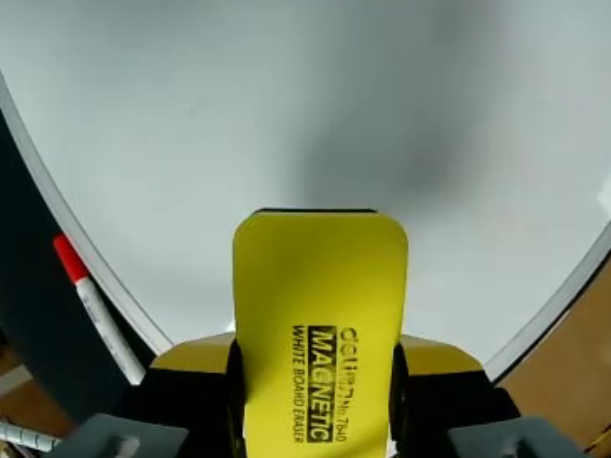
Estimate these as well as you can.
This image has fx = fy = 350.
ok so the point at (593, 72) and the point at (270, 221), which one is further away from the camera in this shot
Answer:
The point at (593, 72)
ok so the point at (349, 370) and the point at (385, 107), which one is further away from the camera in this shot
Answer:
The point at (385, 107)
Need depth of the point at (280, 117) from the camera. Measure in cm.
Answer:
~20.2 centimeters
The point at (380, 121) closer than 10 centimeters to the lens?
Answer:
Nope
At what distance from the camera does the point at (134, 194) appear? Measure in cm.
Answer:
~21.4 centimeters
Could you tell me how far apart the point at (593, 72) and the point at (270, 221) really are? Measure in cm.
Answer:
~26.8 centimeters
